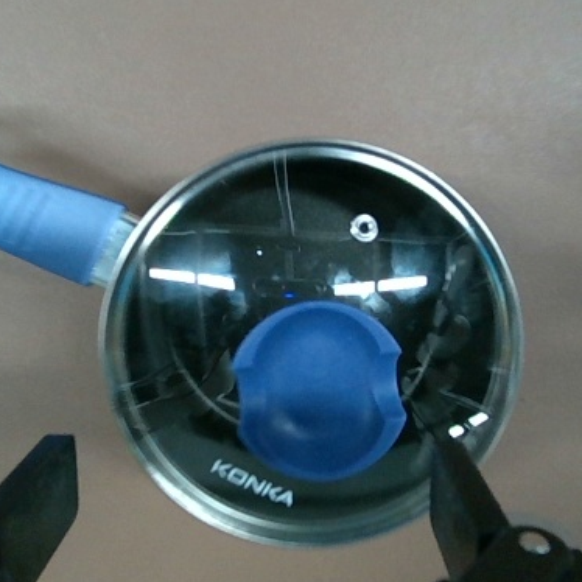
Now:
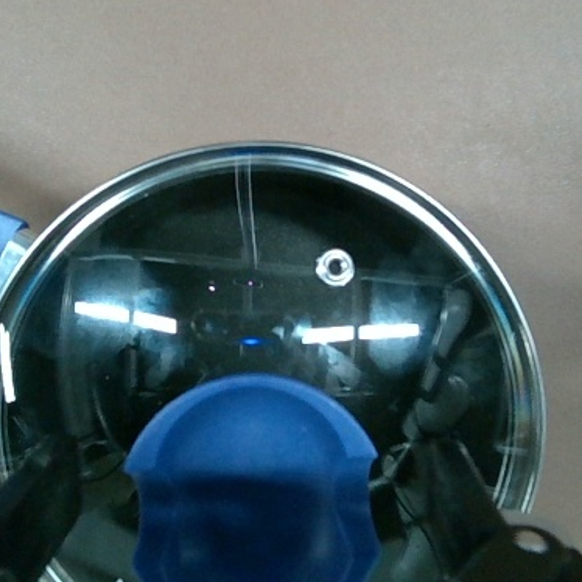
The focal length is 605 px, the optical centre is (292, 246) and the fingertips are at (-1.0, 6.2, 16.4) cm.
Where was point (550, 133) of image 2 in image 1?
[528, 114]
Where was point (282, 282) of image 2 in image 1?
[316, 246]
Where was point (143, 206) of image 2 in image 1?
[220, 188]
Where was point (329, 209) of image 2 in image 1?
[354, 185]
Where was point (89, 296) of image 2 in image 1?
[183, 257]
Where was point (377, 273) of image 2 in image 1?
[393, 235]
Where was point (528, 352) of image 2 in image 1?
[515, 292]
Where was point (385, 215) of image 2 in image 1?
[397, 189]
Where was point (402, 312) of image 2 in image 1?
[414, 266]
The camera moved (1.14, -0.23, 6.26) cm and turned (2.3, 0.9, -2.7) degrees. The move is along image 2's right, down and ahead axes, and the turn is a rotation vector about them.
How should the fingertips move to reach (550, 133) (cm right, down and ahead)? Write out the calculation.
Match in image 1: (528, 114)
Lens distortion: small
Corrected for the turn = (528, 114) rotated by (-2.3, -0.9, 2.7) degrees = (521, 151)
Shift in x = 521 − 550 = -29 px
Pixels from centre = 521 − 292 = 229 px
Depth = (focal length × move right − pixels from centre × move ahead) ÷ shift = (605 × 1.14 − 229 × 6.26) ÷ (-29) = (689.7 − 1433.54) ÷ (-29) = -743.84 ÷ (-29) = 25.6 cm
Right of the camera = (x − centre x) × depth ÷ focal length = (550 − 292) × 25.6 ÷ 605 = 10.9 cm
Down from the camera = (y − centre y) × depth ÷ focal length = (133 − 246) × 25.6 ÷ 605 = -4.8 cm
Offset = (right, down, depth) − fingertips = (10.9, -4.8, 25.6) − (-1.0, 6.2, 16.4) = (11.9, -11.0, 9.2) cm
Is that point where the fingertips would close? no
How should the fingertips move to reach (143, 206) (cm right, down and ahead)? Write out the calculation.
Match in image 1: (220, 188)
Lens distortion: small
Corrected for the turn = (220, 188) rotated by (-2.3, -0.9, 2.7) degrees = (213, 209)
Shift in x = 213 − 143 = 70 px
Pixels from centre = 213 − 292 = -79 px
Depth = (focal length × move right − pixels from centre × move ahead) ÷ shift = (605 × 1.14 − (-79) × 6.26) ÷ 70 = (689.7 − (-494.54)) ÷ 70 = 1184.24 ÷ 70 = 16.9 cm
Right of the camera = (x − centre x) × depth ÷ focal length = (143 − 292) × 16.9 ÷ 605 = -4.2 cm
Down from the camera = (y − centre y) × depth ÷ focal length = (206 − 246) × 16.9 ÷ 605 = -1.1 cm
Offset = (right, down, depth) − fingertips = (-4.2, -1.1, 16.9) − (-1.0, 6.2, 16.4) = (-3.2, -7.3, 0.5) cm
Is that point where the fingertips would close? no
